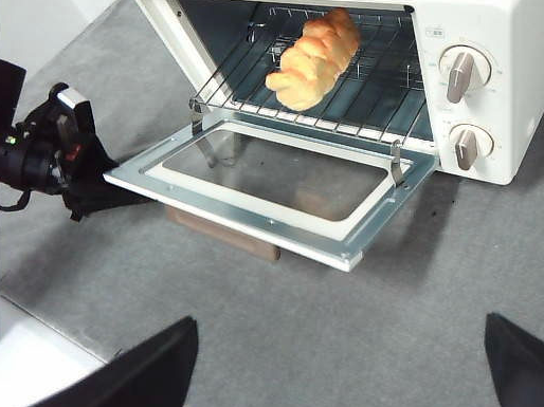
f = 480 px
Hey, how wide's the bread at pixel column 312, row 65? Answer in m. Use a full sentence.
Answer:
The width across the bread at pixel column 312, row 65 works out to 0.049m.
Depth reading at the bread at pixel column 312, row 65? Answer in m. Use a full sentence.
Answer:
The camera is separated from the bread at pixel column 312, row 65 by 0.428m.
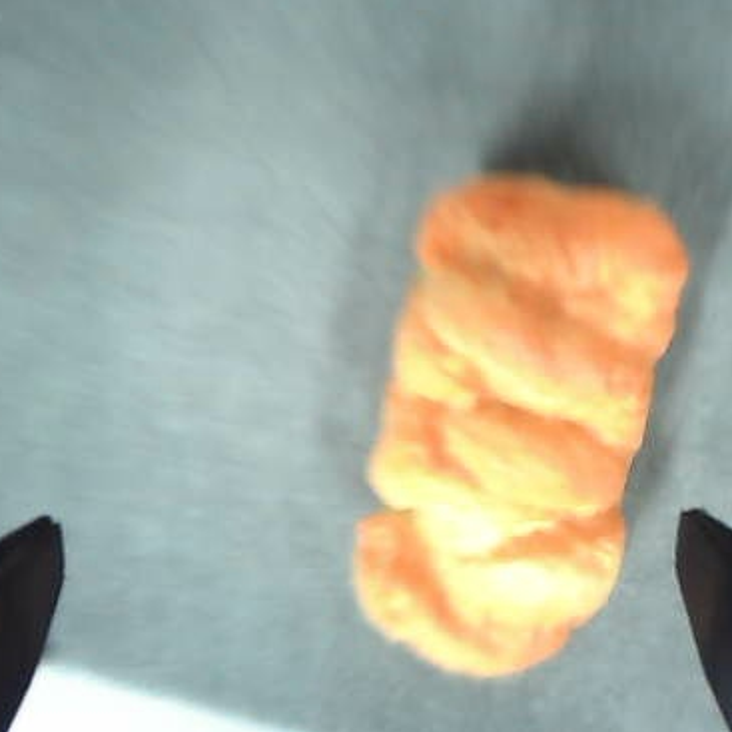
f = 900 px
Hey, how wide's the lumpy golden-orange bread? Answer in m. Use a full sentence.
Answer:
The width across the lumpy golden-orange bread works out to 0.055m.
Depth reading at the lumpy golden-orange bread? Answer in m. Use a full sentence.
Answer:
The camera is separated from the lumpy golden-orange bread by 0.179m.
